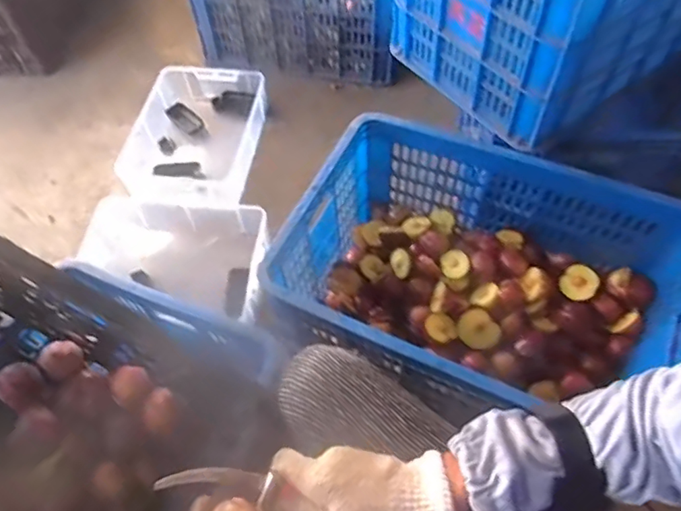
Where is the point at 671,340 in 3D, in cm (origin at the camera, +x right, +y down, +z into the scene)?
(44.2, 11.4, 73.4)

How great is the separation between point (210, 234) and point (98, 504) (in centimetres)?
58.2

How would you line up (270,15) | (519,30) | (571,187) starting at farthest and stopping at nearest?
(270,15) → (571,187) → (519,30)

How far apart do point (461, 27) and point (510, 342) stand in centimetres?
49.4

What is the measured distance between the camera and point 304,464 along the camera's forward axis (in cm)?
39.4

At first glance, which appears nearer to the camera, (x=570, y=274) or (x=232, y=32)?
(x=570, y=274)

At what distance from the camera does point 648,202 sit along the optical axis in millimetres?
766

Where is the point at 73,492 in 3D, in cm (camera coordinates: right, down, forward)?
(-32.7, 28.9, 62.5)

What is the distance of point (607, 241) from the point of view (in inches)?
33.93

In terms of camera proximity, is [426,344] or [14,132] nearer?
[426,344]

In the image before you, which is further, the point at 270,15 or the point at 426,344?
the point at 270,15

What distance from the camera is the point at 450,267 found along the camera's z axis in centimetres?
89.5

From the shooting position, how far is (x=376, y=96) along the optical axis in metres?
1.355

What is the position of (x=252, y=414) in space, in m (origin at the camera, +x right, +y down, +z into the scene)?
(-0.117, 0.210, 0.689)

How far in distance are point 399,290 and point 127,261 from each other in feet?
1.890

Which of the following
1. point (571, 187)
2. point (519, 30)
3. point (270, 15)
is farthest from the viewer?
point (270, 15)

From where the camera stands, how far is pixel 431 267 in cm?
88.9

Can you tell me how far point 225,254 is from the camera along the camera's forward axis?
1.100 meters

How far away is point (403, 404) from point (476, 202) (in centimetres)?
49.9

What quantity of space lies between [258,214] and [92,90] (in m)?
0.702

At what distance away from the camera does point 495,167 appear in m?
0.844

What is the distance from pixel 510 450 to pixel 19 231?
1.141 m

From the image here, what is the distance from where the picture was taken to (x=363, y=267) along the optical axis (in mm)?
957
